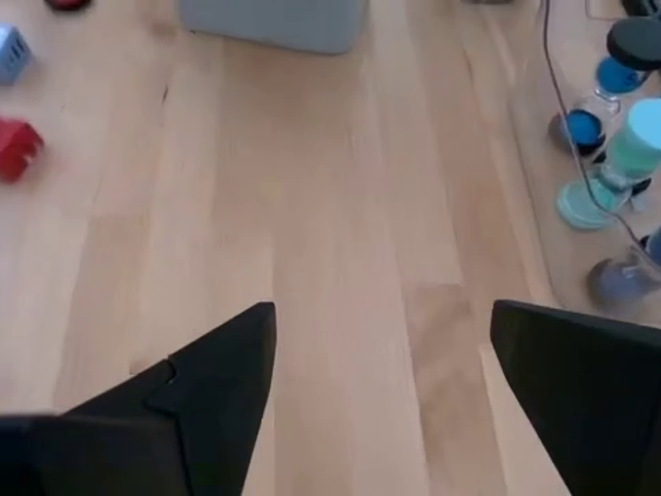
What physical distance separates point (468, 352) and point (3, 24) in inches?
20.98

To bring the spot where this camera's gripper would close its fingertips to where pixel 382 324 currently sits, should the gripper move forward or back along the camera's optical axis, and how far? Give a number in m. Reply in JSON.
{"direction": "forward", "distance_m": 0.204}

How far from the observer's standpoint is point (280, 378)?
0.296 m

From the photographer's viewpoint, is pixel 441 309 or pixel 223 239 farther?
pixel 223 239

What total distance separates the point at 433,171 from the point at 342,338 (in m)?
0.162

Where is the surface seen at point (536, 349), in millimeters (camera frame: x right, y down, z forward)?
(40, 20, 86)

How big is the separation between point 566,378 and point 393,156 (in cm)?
32.0

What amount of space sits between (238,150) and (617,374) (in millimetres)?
354

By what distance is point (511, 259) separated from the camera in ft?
1.103

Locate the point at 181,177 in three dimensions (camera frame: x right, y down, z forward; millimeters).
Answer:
(-121, -58, 370)

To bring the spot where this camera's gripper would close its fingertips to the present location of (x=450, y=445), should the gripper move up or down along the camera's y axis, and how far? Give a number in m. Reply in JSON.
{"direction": "down", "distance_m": 0.106}

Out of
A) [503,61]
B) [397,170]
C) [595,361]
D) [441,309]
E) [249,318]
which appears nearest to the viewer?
[595,361]

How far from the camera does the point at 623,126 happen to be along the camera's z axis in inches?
10.92

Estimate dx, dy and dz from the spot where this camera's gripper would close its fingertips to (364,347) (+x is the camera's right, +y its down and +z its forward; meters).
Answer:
(0.009, 0.050, 0.197)

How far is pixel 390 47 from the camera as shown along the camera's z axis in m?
0.441

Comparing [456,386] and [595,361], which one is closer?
[595,361]

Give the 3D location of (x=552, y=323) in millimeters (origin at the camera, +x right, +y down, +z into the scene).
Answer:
(42, 14, 82)

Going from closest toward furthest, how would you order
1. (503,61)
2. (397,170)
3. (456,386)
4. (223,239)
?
1. (456,386)
2. (223,239)
3. (397,170)
4. (503,61)

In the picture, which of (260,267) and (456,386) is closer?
(456,386)

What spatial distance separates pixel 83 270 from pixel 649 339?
1.146 feet

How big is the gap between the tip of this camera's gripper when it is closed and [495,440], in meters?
0.218

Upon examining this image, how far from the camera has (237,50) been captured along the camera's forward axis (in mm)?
437

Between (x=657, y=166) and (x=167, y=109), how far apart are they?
1.255ft

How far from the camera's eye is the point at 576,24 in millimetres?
461

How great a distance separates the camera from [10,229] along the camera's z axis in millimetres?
347

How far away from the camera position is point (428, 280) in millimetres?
328

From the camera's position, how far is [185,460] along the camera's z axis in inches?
2.40
